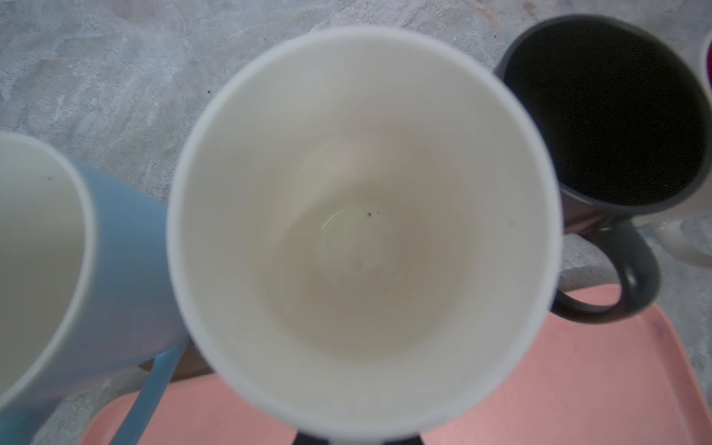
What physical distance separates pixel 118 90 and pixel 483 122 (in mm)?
301

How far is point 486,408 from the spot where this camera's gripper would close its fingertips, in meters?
0.125

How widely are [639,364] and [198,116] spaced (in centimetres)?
37.0

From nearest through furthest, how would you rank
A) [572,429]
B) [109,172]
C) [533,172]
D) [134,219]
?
[533,172] < [134,219] < [572,429] < [109,172]

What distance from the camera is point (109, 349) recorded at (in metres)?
0.083

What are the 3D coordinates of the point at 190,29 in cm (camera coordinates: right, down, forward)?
(-15.0, -17.5, 23.6)

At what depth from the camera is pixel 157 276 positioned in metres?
0.097

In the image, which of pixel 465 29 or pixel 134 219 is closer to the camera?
pixel 134 219

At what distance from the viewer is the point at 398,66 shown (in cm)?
6.2

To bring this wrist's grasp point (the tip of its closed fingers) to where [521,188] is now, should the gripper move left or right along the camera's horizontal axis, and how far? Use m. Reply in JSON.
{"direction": "right", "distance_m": 0.040}

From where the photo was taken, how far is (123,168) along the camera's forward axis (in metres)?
0.205

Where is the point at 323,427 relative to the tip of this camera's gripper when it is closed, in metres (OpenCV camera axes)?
(-0.004, -0.016, -0.048)

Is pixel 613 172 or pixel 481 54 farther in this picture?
pixel 481 54

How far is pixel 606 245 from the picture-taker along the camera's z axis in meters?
0.102

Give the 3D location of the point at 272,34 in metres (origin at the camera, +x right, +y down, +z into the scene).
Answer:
(-0.073, -0.169, 0.233)

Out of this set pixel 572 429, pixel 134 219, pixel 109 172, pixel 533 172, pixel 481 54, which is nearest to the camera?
pixel 533 172

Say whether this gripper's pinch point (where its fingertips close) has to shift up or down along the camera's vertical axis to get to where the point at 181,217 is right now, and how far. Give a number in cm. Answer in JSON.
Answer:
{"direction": "up", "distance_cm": 5.3}

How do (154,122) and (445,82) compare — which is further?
(154,122)

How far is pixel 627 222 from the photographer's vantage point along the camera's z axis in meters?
0.101

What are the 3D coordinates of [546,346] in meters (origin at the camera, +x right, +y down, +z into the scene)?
(0.133, 0.075, 0.169)

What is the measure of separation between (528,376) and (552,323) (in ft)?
0.124

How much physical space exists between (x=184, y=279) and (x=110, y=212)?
0.054m

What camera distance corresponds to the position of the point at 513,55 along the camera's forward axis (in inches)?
4.00

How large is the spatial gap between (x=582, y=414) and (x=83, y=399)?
32.9cm

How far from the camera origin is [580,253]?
0.610ft

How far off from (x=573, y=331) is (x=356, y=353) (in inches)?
7.10

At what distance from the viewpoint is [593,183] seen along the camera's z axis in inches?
5.29
